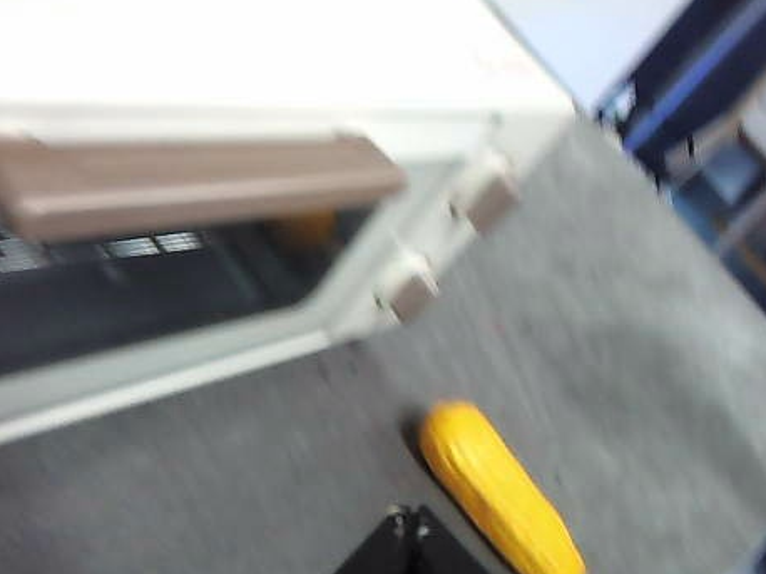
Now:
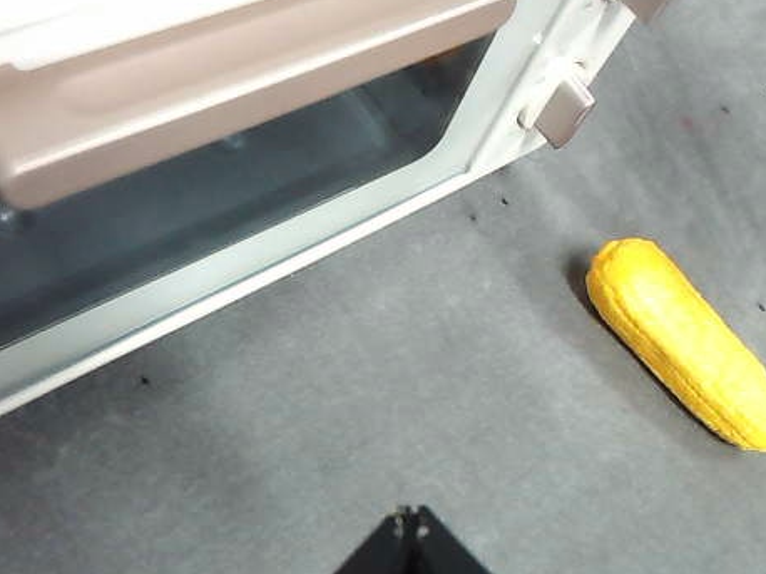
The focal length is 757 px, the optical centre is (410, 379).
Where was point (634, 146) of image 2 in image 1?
[458, 340]
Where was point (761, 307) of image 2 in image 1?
[559, 481]
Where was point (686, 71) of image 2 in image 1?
[498, 291]
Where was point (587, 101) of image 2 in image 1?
[434, 292]
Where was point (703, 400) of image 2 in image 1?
[516, 547]
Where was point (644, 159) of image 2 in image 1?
[466, 352]
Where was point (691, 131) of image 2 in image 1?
[502, 336]
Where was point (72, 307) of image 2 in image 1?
out of view
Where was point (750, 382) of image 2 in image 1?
[553, 535]
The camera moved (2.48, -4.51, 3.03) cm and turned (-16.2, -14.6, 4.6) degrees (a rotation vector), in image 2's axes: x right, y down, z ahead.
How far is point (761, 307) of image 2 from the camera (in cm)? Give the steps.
In image 1: (559, 481)
Lens distortion: small
Corrected for the turn = (559, 481) rotated by (16.2, 14.6, -4.6) degrees = (777, 242)
Disparity in y = 242 − 307 = -65 px
Pixels from centre = 242 − 379 = -137 px
Depth = (focal length × move down − pixels from centre × move ahead) ÷ disparity = (757 × (-4.51) − (-137) × 3.03) ÷ (-65) = (-3414.07 − (-415.11)) ÷ (-65) = -2998.96 ÷ (-65) = 46.1 cm
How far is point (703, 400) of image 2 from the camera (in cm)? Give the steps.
In image 1: (516, 547)
Lens distortion: small
Corrected for the turn = (516, 547) rotated by (16.2, 14.6, -4.6) degrees = (726, 316)
Disparity in y = 316 − 400 = -84 px
Pixels from centre = 316 − 379 = -63 px
Depth = (focal length × move down − pixels from centre × move ahead) ÷ disparity = (757 × (-4.51) − (-63) × 3.03) ÷ (-84) = (-3414.07 − (-190.89)) ÷ (-84) = -3223.18 ÷ (-84) = 38.4 cm
